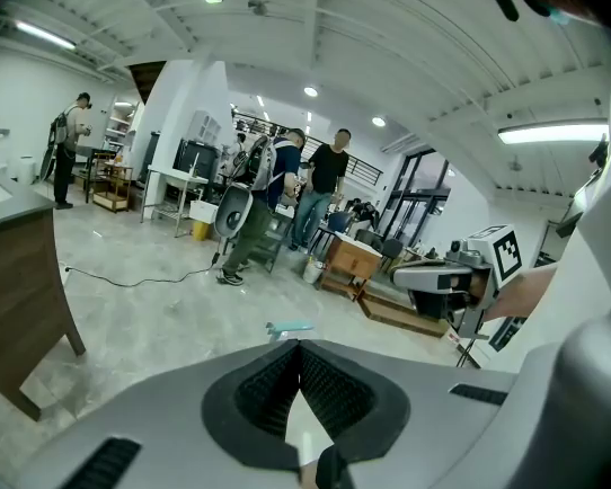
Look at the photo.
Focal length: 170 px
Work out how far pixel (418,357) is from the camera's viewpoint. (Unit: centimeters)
Close to 153.2 cm.
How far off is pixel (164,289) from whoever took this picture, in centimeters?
104.4 cm from the camera.
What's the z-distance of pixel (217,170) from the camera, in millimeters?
The depth is 2707 mm.
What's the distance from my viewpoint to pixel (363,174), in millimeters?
It's roughly 7088 mm from the lens.
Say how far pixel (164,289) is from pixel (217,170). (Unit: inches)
Looks like 94.5 in.
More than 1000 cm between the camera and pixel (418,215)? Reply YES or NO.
NO
